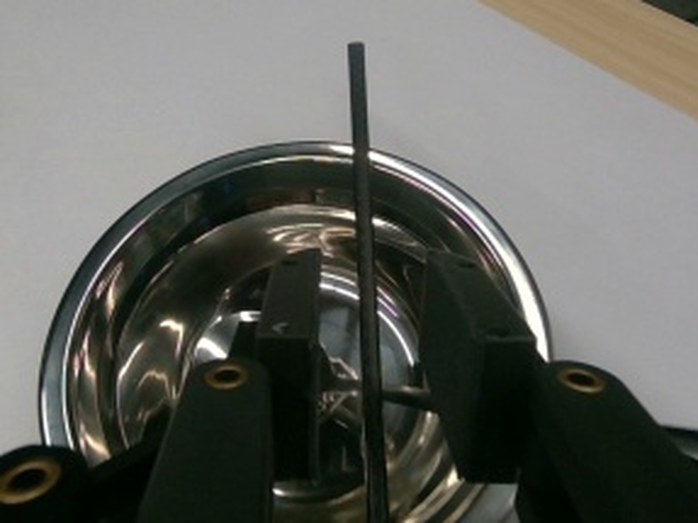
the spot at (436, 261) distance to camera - 0.098m.
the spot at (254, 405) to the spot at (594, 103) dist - 0.255m.
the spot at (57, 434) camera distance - 0.130m.
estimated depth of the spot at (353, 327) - 0.187m.
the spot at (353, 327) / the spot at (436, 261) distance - 0.093m.
